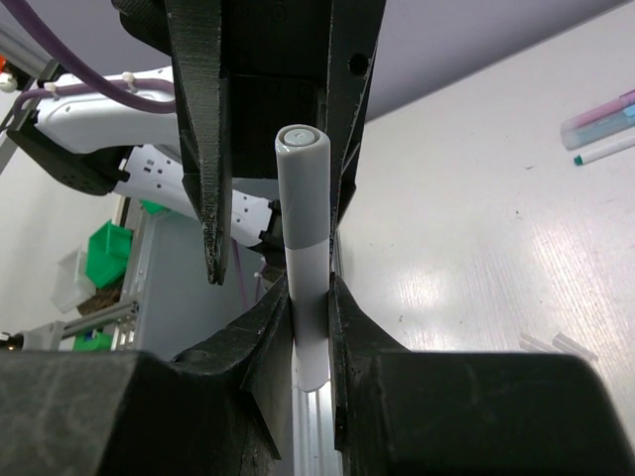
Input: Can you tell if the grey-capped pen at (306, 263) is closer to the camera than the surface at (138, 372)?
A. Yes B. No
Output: B
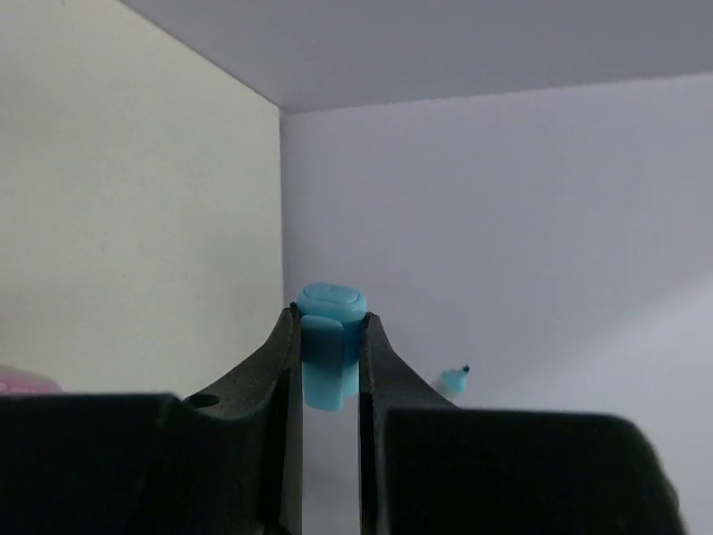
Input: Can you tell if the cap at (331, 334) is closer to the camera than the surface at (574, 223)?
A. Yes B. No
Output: A
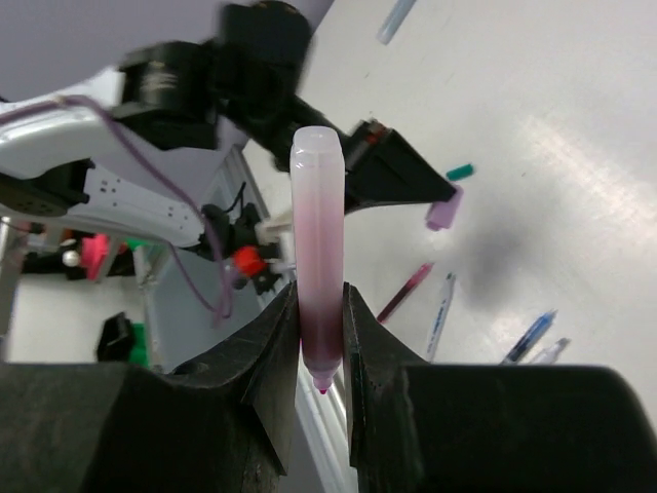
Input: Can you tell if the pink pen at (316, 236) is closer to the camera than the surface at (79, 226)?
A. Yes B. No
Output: A
